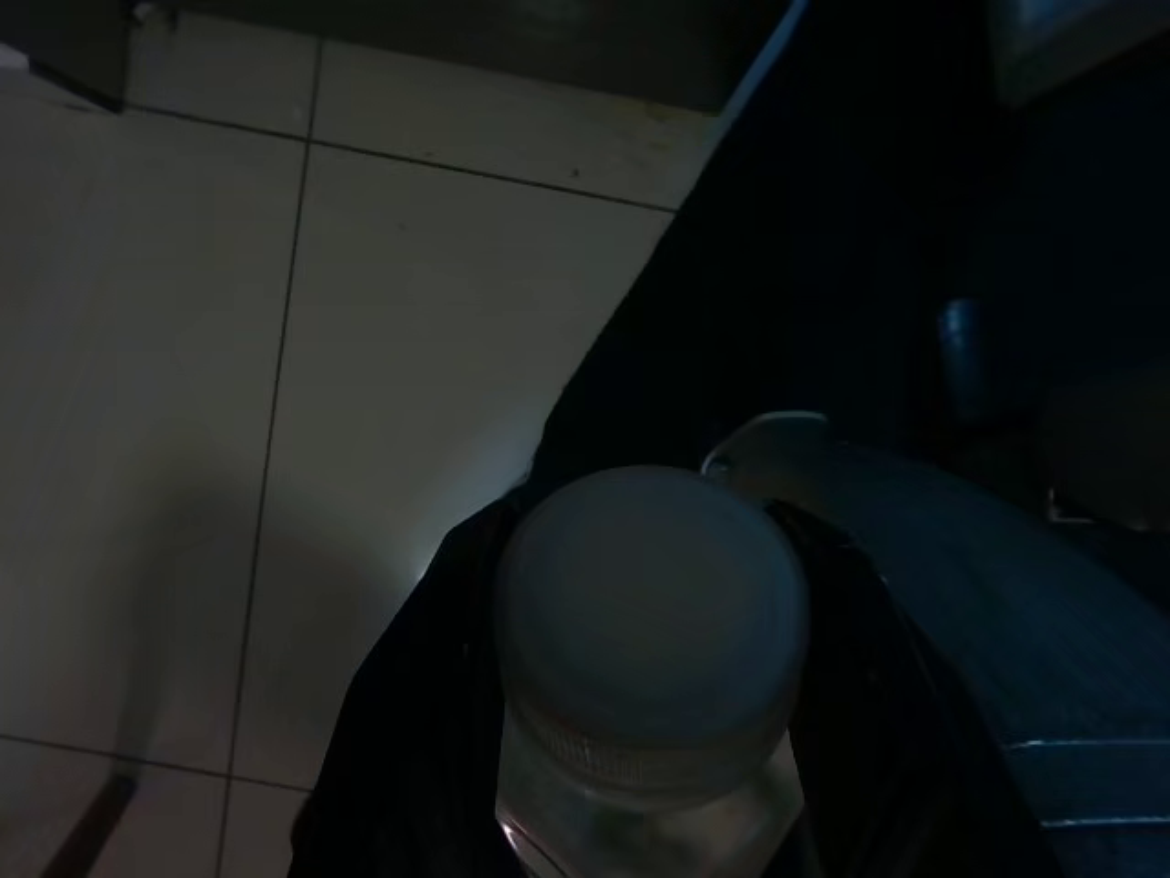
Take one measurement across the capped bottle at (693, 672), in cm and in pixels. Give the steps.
Physical span: about 3.3 cm
Endpoints: (499, 672), (801, 672)
Span in pixels = 801 - 499 = 302 px
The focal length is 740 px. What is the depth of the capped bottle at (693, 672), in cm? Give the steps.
Depth = focal length * physical span / span in pixels = 740 * 3.3 / 302 = 8.1 cm
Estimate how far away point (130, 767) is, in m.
0.74
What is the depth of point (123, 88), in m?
0.59
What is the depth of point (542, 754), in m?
0.09
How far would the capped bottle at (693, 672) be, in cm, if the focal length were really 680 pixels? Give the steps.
Depth = focal length * physical span / span in pixels = 680 * 3.3 / 302 = 7.4 cm
